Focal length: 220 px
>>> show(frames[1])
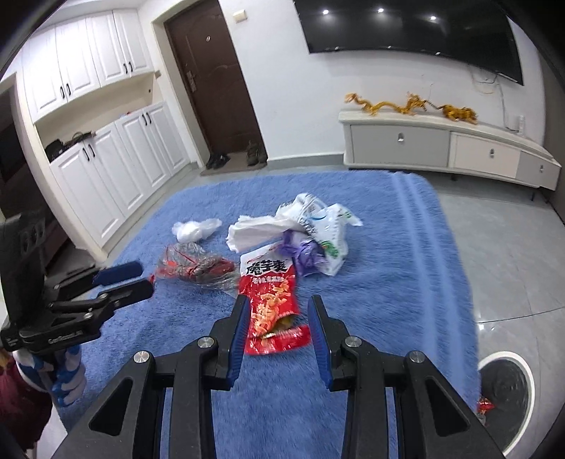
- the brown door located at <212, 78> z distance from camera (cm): 165.8
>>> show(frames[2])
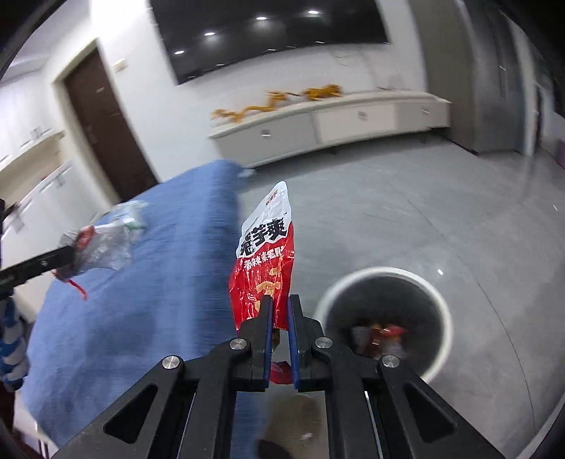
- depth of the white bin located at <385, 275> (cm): 38.3
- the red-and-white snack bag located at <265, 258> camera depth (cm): 14.2
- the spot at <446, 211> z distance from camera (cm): 77.8
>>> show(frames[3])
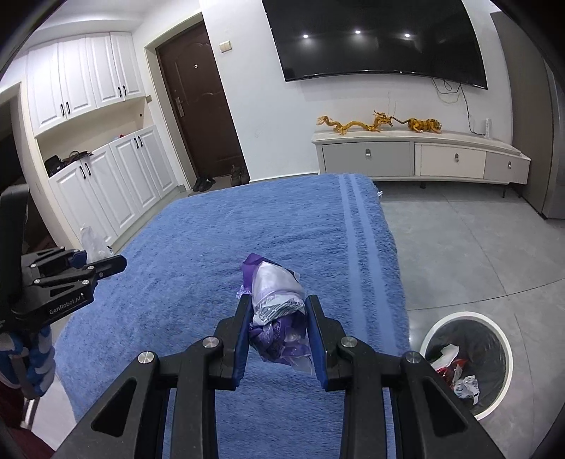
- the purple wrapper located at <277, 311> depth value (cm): 9.8
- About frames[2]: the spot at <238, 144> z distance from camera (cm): 117.7
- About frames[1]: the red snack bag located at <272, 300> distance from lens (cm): 20.2
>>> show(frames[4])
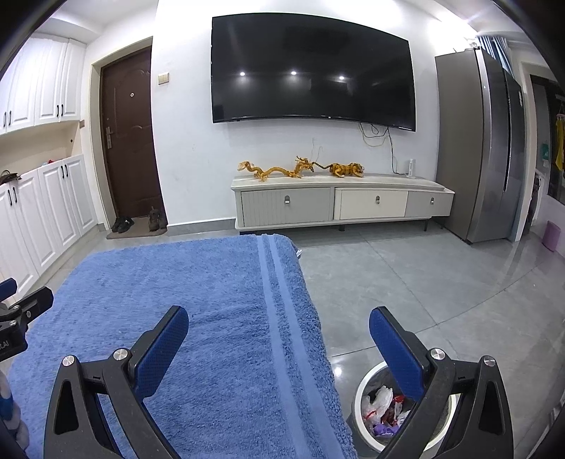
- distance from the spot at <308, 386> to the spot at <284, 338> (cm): 7.3
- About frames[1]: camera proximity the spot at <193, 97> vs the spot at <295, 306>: spot at <295, 306>
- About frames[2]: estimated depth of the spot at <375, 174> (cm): 110.4
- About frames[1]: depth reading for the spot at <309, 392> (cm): 14.4
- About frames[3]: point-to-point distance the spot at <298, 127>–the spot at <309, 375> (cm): 157.0
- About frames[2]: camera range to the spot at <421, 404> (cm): 4.4
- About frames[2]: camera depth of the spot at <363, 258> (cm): 74.6
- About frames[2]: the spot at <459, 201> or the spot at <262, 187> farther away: spot at <262, 187>
